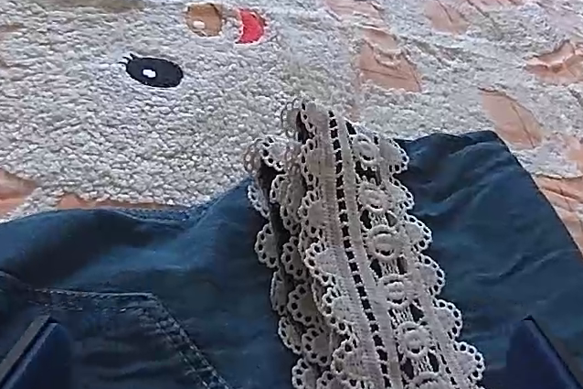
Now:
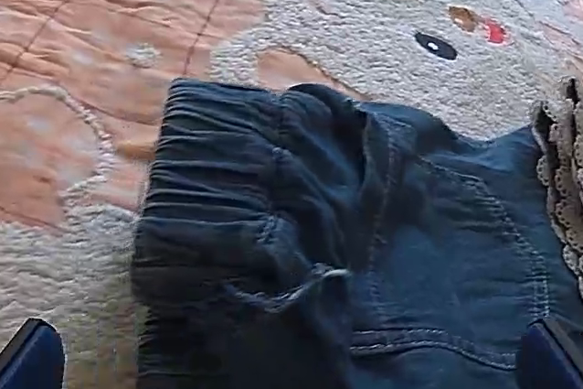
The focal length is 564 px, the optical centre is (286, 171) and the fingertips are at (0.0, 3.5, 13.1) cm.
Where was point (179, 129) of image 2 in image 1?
out of view
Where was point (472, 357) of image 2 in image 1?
out of view
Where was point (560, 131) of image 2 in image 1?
[284, 186]
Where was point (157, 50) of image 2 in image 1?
out of view
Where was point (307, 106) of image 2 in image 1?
out of view
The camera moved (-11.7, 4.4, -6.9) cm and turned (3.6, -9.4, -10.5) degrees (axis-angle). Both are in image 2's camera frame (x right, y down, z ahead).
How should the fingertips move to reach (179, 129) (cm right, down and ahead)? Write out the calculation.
Match in image 1: out of view, so can't triangulate
Depth by eye ≈ 16.7 cm
Right of the camera = (x - centre x) × depth / focal length = (179 - 286) × 16.7 / 564 = -3.2 cm
Down from the camera = (y - centre y) × depth / focal length = (129 - 171) × 16.7 / 564 = -1.2 cm
Offset = (right, down, depth) - fingertips = (-3.2, -1.2, 16.7) - (0.0, 3.5, 13.1) = (-3.2, -4.7, 3.6) cm
Between the fingers? no
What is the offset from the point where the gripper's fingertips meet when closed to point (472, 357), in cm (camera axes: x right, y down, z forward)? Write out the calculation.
Match in image 1: out of view, so can't triangulate
Depth by eye ≈ 17.6 cm
Right of the camera ≈ 6.3 cm
Down from the camera ≈ 6.3 cm
Offset = (right, down, depth) - fingertips = (6.3, 6.3, 17.6) - (0.0, 3.5, 13.1) = (6.3, 2.8, 4.5) cm
Between the fingers? no
